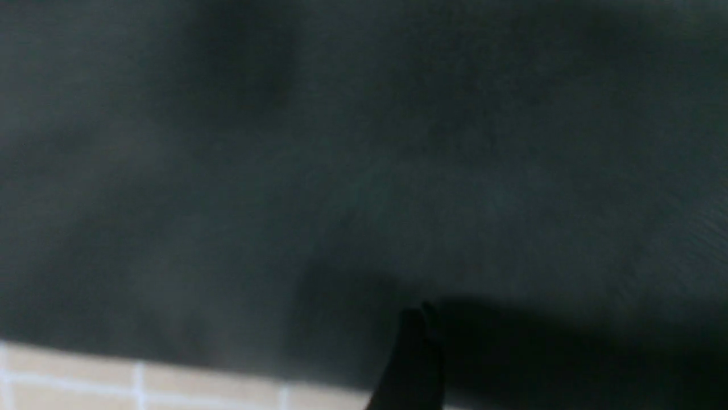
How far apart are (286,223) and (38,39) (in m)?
0.07

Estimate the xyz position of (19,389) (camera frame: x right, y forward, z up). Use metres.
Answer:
(-0.112, 0.162, -0.055)

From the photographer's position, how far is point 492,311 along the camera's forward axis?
5.37 inches

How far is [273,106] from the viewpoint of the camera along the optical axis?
12.6 cm

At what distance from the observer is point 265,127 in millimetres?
127

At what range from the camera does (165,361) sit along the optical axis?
0.15 meters

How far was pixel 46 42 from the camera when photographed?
12.5cm

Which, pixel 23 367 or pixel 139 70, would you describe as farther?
pixel 23 367

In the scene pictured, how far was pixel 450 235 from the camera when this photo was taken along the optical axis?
0.13m

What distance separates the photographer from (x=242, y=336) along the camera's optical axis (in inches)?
5.76

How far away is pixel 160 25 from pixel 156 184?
0.128 feet

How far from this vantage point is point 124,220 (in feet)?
0.45

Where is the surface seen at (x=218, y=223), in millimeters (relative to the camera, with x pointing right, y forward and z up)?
(-41, 136, -2)

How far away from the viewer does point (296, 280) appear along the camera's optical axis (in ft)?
0.46

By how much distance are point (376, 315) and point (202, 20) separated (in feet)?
0.28

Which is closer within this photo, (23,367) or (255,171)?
(255,171)

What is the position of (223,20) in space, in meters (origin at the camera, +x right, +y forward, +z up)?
(-0.035, 0.120, 0.045)

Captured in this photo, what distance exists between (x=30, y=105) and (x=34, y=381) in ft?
0.28

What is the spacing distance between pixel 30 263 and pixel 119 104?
5.6cm

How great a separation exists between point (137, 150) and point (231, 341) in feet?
0.19
